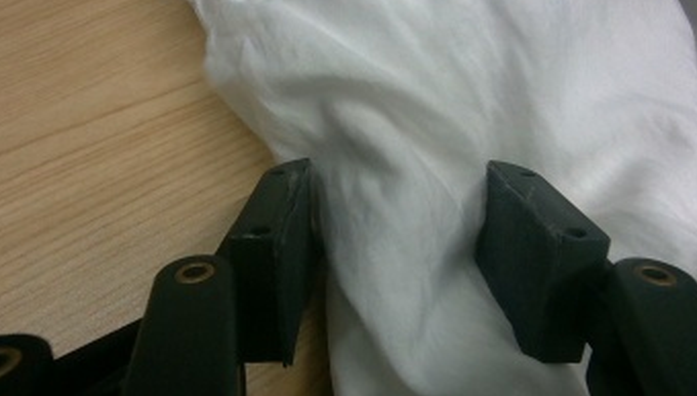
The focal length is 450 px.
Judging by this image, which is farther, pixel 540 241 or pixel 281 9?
pixel 281 9

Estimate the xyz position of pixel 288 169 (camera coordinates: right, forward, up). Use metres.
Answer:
(-0.013, 0.093, 0.006)

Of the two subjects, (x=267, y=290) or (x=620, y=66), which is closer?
(x=267, y=290)

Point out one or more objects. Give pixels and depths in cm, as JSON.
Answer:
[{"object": "garment", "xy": [454, 62], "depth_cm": 10.9}]

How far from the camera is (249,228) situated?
73 millimetres

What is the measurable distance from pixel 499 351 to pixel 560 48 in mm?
88

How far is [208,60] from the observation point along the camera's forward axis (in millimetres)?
116

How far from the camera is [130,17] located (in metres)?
0.14

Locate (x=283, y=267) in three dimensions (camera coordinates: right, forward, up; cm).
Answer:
(-1.0, 7.3, -1.1)

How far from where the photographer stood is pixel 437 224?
0.09 meters

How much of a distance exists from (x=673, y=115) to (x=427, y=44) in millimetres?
79

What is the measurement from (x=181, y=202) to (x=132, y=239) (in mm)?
14

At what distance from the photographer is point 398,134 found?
9.9 cm

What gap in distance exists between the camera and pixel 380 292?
0.09 meters

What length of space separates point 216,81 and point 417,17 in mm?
54

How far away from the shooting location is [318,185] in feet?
0.32

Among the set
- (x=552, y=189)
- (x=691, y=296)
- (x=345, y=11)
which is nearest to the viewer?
(x=691, y=296)

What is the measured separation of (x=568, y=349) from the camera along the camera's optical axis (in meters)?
0.07
